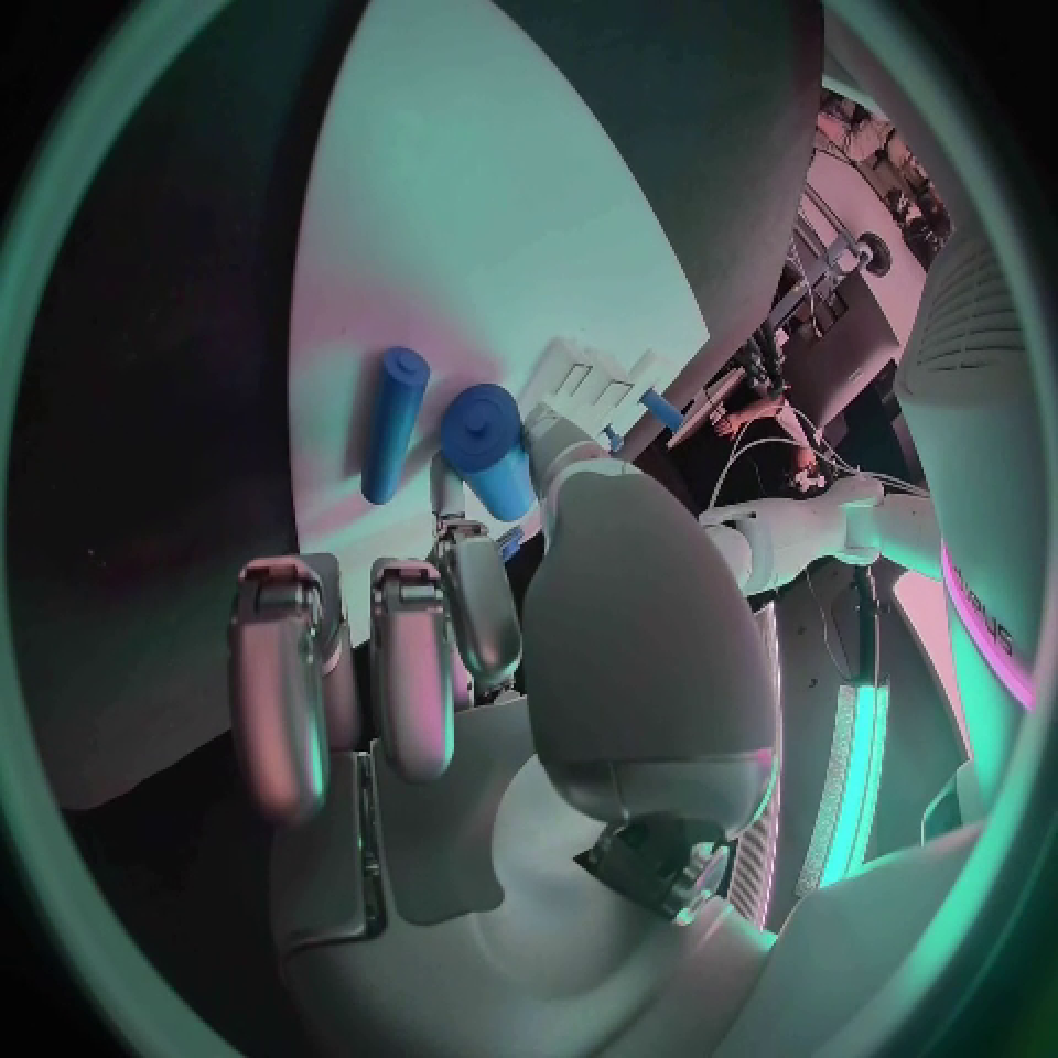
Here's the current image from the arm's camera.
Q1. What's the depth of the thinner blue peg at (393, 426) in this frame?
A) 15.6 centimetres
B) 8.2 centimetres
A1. B

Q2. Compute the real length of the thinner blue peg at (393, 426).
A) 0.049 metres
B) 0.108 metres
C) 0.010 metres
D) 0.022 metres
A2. A

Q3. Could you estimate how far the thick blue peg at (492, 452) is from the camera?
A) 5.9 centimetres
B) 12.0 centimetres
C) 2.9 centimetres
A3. B

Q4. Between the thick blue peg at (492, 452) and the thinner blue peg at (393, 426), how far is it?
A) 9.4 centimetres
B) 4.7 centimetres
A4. B

